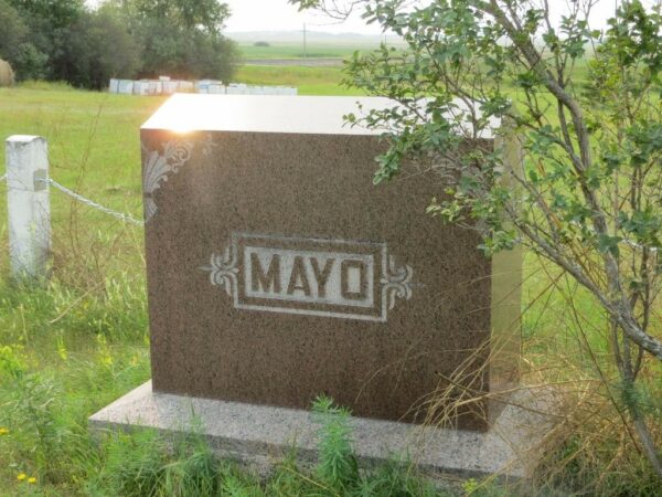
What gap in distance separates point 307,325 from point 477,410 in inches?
26.1

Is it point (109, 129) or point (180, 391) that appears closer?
point (180, 391)

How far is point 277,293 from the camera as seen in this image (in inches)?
143

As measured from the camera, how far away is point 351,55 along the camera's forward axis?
309 centimetres

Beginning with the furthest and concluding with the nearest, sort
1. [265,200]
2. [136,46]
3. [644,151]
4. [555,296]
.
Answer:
1. [136,46]
2. [555,296]
3. [265,200]
4. [644,151]

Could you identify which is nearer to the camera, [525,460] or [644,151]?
[644,151]

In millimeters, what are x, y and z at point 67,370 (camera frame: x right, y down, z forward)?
(-1181, 547, 4578)

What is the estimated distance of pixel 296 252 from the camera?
3.56 metres

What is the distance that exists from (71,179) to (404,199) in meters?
8.43

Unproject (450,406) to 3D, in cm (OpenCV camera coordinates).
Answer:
(40, 53, 338)

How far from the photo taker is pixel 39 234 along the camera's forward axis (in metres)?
5.94

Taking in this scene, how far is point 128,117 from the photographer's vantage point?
1933cm

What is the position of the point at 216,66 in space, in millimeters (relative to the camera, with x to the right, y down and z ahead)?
(-5869, -9328, 52406)

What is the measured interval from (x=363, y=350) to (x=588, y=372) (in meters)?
0.76

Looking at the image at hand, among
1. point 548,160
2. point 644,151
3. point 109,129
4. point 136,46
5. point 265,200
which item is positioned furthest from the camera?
point 136,46

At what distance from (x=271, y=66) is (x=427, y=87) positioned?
65649 mm

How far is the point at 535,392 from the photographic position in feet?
12.0

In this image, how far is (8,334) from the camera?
521 cm

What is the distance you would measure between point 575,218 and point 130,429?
6.11 feet

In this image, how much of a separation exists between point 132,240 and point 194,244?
312 centimetres

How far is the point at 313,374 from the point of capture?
11.9 ft

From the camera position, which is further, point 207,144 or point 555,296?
point 555,296

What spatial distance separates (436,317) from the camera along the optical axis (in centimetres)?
343
